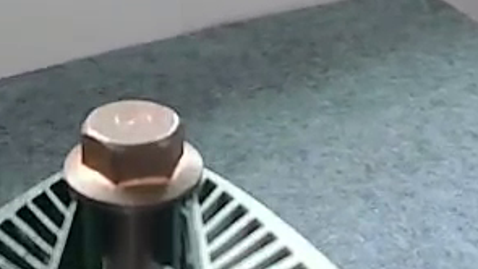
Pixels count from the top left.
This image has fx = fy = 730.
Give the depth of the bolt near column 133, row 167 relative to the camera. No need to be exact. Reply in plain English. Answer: The estimated depth of the bolt near column 133, row 167 from the camera is 11 cm.
